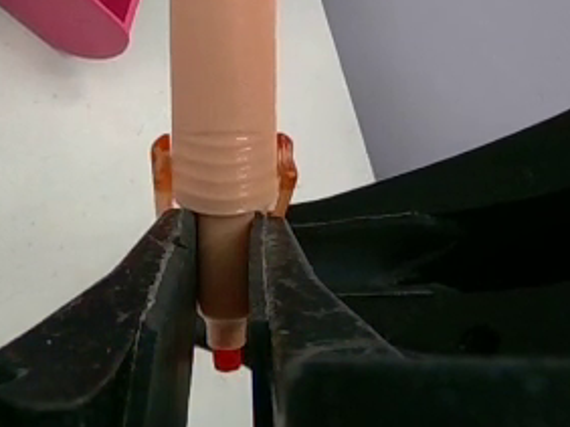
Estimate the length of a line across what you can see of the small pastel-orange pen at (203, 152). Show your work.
True size ~ 2.6 cm
Endpoints: (154, 152), (290, 152)
Size in pixels = 290 - 154 = 136 px
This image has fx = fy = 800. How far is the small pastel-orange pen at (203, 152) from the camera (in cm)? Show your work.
Depth = focal length * true size / size in pixels = 800 * 2.6 / 136 = 15.3 cm
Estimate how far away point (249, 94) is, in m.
0.14
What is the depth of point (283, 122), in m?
0.62
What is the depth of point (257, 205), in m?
0.14
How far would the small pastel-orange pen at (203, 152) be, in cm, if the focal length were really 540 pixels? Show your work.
Depth = focal length * true size / size in pixels = 540 * 2.6 / 136 = 10.3 cm
